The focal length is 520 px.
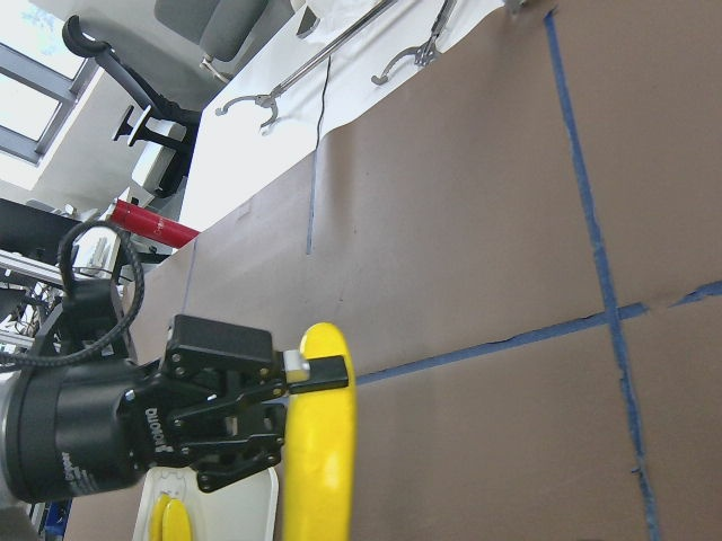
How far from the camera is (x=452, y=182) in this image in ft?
1.912

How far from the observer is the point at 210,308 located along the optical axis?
942 millimetres

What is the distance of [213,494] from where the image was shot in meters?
0.729

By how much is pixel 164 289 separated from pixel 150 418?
0.909m

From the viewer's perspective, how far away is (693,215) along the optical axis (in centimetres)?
38.3

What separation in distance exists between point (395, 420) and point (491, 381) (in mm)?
118

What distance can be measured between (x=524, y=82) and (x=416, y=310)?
26.7 centimetres

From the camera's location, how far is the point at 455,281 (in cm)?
53.2

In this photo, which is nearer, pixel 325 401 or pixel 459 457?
pixel 325 401

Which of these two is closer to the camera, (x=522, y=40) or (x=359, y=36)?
(x=522, y=40)

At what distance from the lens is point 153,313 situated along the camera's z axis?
45.03 inches

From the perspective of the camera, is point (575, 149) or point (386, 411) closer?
point (575, 149)

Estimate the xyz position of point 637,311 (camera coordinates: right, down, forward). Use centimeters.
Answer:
(20.6, 3.2, 38.9)

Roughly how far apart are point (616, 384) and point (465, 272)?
0.605 ft

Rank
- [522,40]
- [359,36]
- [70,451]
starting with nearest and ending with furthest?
[70,451], [522,40], [359,36]

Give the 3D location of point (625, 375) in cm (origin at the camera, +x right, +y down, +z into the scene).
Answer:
(19.2, 7.8, 38.0)

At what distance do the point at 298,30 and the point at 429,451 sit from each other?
44.56 inches

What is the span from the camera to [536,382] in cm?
43.0

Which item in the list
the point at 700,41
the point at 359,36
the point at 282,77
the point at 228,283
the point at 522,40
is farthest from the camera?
the point at 282,77

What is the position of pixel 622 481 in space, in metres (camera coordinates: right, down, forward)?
(0.179, 0.147, 0.359)

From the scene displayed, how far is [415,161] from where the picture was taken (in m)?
0.641

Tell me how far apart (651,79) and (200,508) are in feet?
2.485

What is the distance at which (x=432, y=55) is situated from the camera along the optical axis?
851mm
